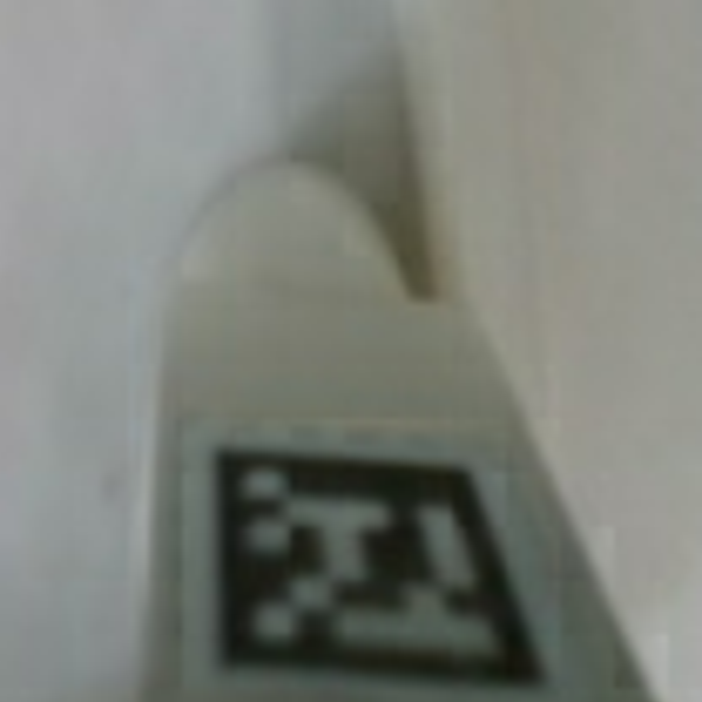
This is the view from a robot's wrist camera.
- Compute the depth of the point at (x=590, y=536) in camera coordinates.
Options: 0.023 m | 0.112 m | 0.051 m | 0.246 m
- 0.112 m
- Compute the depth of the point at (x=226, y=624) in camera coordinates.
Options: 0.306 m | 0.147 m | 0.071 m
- 0.071 m
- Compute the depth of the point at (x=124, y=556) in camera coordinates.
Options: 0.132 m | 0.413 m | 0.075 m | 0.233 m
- 0.132 m
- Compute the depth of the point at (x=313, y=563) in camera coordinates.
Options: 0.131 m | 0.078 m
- 0.078 m
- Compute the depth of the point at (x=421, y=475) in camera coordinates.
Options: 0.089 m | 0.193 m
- 0.089 m
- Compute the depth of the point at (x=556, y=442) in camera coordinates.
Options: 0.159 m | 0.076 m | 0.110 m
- 0.110 m
